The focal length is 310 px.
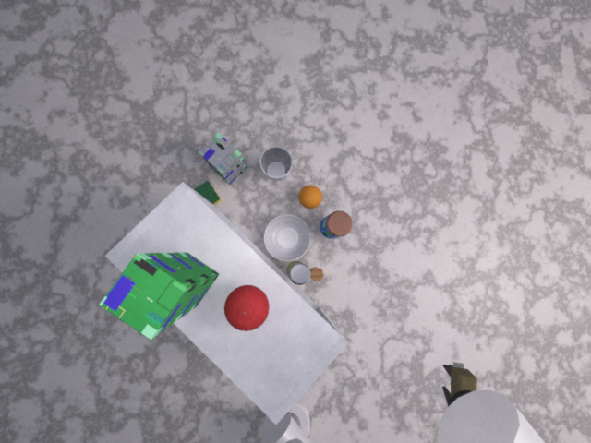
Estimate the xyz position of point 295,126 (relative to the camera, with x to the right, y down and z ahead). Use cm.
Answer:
(0.1, -27.9, 90.4)

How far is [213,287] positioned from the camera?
0.54 meters

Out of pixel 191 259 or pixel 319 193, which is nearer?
pixel 191 259

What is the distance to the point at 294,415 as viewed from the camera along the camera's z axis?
2.565 ft

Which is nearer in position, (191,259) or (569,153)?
(191,259)

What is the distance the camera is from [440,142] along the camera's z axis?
0.93 metres

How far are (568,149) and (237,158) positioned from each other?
1015 millimetres

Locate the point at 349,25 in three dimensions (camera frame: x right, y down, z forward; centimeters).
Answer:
(16.7, -60.6, 94.6)

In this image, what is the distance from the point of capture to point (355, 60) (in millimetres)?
936

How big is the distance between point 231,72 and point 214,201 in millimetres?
394

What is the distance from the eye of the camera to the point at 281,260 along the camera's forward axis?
864 millimetres

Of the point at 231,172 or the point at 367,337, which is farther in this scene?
the point at 367,337

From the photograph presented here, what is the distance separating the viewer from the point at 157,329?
336 millimetres

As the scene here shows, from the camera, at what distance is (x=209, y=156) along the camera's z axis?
0.74 meters

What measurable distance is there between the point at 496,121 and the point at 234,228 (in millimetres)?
863

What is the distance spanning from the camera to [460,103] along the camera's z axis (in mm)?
946

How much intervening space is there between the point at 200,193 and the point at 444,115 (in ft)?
2.50
